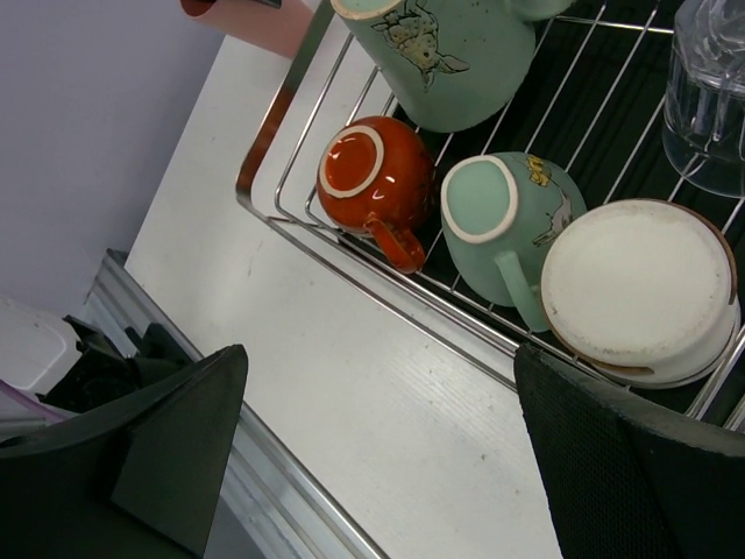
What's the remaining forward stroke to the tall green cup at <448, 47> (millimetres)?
187
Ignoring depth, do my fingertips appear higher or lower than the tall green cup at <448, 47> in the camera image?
Lower.
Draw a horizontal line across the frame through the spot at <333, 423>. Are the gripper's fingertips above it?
Yes.
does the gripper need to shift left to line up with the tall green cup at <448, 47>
No.
